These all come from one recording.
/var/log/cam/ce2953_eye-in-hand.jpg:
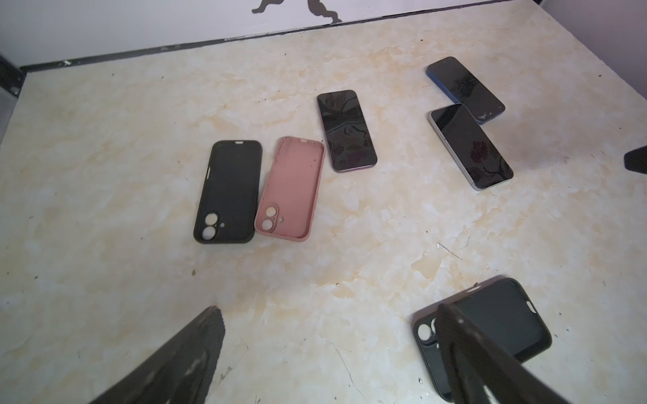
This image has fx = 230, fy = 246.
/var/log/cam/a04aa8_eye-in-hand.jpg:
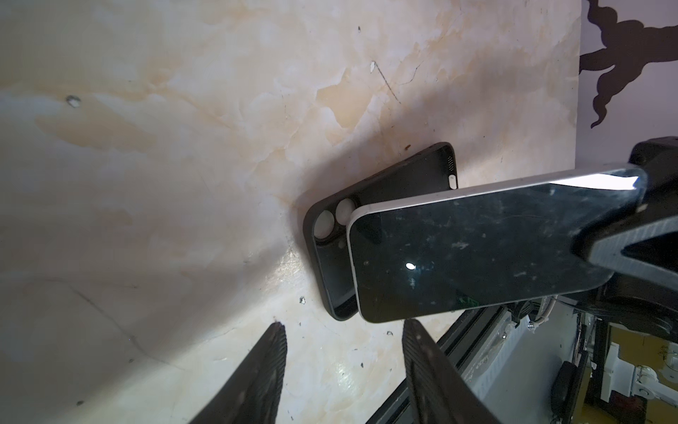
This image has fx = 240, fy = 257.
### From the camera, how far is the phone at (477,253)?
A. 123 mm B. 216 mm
A

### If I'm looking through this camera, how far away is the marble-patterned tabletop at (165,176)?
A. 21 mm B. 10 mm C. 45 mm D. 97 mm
D

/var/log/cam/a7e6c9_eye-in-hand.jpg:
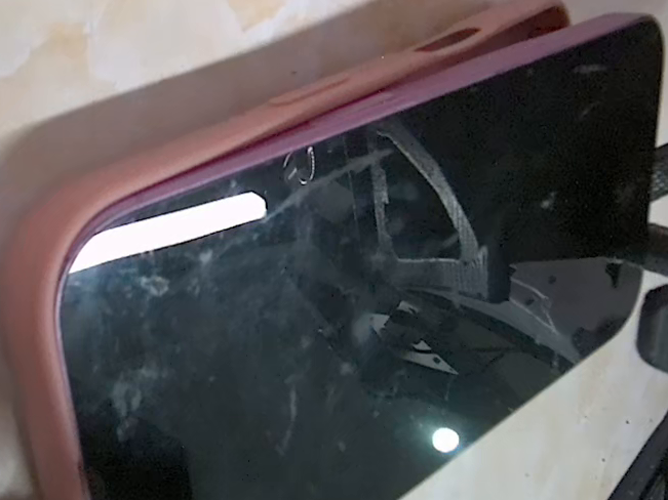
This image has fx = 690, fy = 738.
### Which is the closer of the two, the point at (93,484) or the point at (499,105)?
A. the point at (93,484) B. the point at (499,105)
A

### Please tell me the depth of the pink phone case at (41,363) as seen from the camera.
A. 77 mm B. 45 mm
A

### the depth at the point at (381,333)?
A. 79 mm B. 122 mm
B

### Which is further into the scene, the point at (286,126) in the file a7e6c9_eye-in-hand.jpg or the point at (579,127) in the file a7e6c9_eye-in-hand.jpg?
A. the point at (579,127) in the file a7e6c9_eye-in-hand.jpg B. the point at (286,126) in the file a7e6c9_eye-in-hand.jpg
A

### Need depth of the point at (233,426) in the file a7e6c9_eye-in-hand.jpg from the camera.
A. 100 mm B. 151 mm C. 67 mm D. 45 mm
A

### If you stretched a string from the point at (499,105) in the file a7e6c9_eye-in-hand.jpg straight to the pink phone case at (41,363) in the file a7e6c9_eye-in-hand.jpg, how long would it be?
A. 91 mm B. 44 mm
A

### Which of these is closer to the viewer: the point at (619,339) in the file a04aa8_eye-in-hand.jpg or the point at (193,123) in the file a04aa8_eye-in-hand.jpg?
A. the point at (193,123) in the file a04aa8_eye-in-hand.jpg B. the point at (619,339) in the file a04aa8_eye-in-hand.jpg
A

